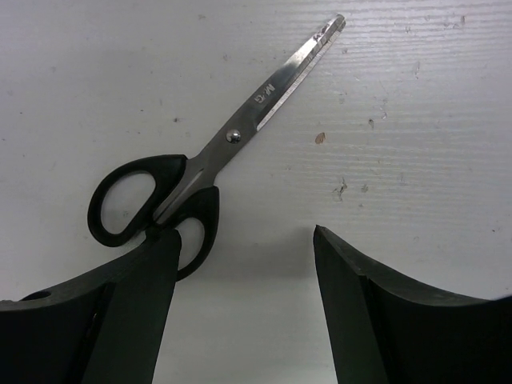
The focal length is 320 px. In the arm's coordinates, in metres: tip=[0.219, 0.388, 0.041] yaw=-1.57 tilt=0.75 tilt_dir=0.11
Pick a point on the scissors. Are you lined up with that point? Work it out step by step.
Scissors: pixel (186, 192)
Where the gripper would land if lowered straight down: (249, 228)
Error right in the image ≈ -0.031 m
Error up in the image ≈ 0.020 m
Image right, in the arm's axes = (cos(yaw), sin(yaw)) = (cos(-1.57), sin(-1.57)) = (0.001, -1.000)
Image up, in the arm's axes = (-sin(yaw), cos(yaw)) = (1.000, 0.001)
Move = error right × image right + error up × image up = -0.031 × (0.001, -1.000) + 0.020 × (1.000, 0.001) = (0.020, 0.031) m
Goal = tip + move = (0.219, 0.388) + (0.020, 0.031) = (0.239, 0.419) m
Length of the move = √(0.020² + 0.031²) = 0.037 m
Lined up (within 0.02 m)? 0.037 ≥ 0.02, so no
